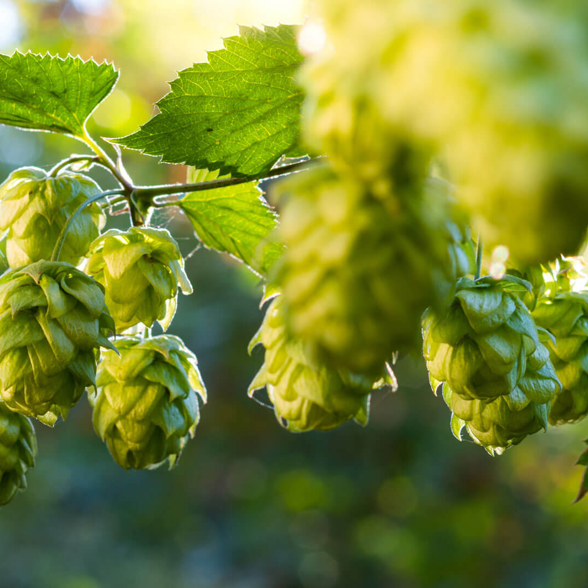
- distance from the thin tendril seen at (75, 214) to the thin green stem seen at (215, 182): 3.4 centimetres
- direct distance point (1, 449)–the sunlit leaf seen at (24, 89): 8.8 centimetres
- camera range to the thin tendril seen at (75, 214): 25.9 centimetres
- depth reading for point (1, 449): 26.0 centimetres
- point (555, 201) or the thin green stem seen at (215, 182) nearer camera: point (555, 201)
